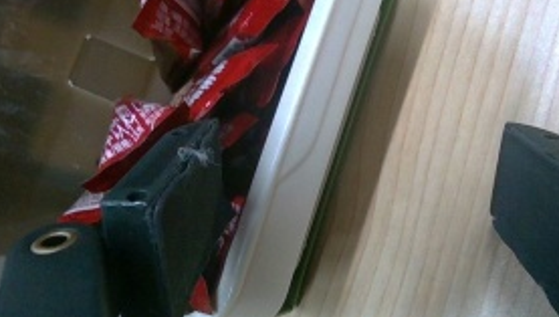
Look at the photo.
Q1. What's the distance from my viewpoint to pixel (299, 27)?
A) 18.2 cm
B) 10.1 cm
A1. B)

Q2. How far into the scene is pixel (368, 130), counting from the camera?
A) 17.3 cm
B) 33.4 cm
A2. A)

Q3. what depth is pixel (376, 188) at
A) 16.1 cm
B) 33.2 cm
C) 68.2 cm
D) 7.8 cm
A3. A)

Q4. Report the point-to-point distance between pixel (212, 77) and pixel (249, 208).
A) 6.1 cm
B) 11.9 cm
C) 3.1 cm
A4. C)

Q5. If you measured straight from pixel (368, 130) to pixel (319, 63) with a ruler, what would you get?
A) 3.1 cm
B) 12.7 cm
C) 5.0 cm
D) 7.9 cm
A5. D)

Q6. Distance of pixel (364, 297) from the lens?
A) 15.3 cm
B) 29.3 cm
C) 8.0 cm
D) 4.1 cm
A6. A)

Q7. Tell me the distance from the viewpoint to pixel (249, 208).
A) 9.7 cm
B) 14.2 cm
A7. A)

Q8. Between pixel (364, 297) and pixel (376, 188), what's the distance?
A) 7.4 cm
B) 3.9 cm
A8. B)

